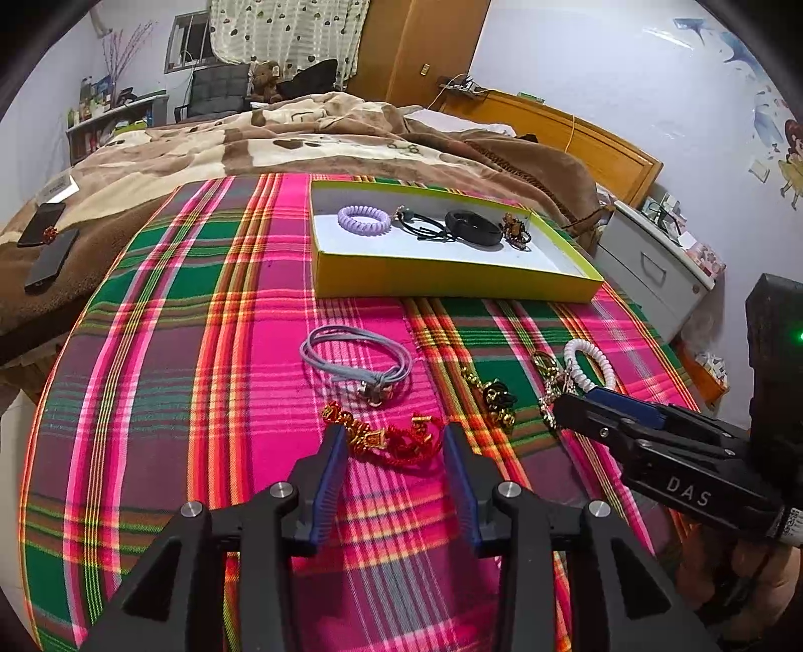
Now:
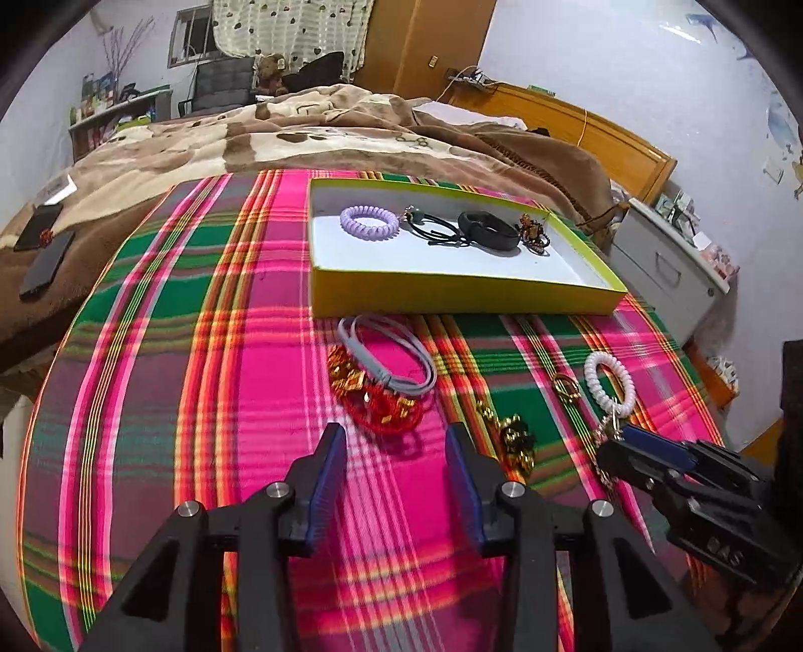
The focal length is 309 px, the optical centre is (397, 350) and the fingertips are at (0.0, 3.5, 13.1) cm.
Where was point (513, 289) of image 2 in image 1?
[495, 275]
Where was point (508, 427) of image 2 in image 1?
[489, 387]
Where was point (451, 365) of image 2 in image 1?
[438, 338]
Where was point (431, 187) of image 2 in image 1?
[421, 189]
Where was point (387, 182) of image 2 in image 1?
[379, 184]
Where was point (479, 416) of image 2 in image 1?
[463, 380]
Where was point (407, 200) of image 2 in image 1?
[398, 200]
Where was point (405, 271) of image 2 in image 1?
[398, 256]
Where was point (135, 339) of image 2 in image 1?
[152, 316]
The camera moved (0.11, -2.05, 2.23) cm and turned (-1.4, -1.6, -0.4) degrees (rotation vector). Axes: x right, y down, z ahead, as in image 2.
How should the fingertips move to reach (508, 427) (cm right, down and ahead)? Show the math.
In image 1: (489, 387)
Lens distortion: small
With the camera's turn undone = (489, 387) rotated by (1.4, 1.6, 0.4) degrees = (498, 380)
Disparity in y = 380 − 427 = -47 px
Pixels from centre = 380 − 350 = 30 px
Depth = (focal length × move down − pixels from centre × move ahead) ÷ disparity = (309 × (-2.05) − 30 × 2.23) ÷ (-47) = (-633.45 − 66.9) ÷ (-47) = -700.35 ÷ (-47) = 14.9 cm
Right of the camera ≈ 5.7 cm
Down from the camera ≈ 3.9 cm
From the fingertips = (right, down, depth) − fingertips = (5.7, 3.9, 14.9) − (0.0, 3.5, 13.1) = (5.7, 0.4, 1.8) cm
Would closing now pinch that exact spot? no
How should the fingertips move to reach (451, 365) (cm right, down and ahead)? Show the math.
In image 1: (438, 338)
Lens distortion: small
With the camera's turn undone = (438, 338) rotated by (1.4, 1.6, 0.4) degrees = (447, 331)
Disparity in y = 331 − 365 = -34 px
Pixels from centre = 331 − 350 = -19 px
Depth = (focal length × move down − pixels from centre × move ahead) ÷ disparity = (309 × (-2.05) − (-19) × 2.23) ÷ (-34) = (-633.45 − (-42.37)) ÷ (-34) = -591.08 ÷ (-34) = 17.4 cm
Right of the camera = (x − centre x) × depth ÷ focal length = (451 − 397) × 17.4 ÷ 309 = 3.0 cm
Down from the camera = (y − centre y) × depth ÷ focal length = (365 − 350) × 17.4 ÷ 309 = 0.8 cm
From the fingertips = (right, down, depth) − fingertips = (3.0, 0.8, 17.4) − (0.0, 3.5, 13.1) = (3.0, -2.7, 4.3) cm
Would closing now pinch that exact spot? no
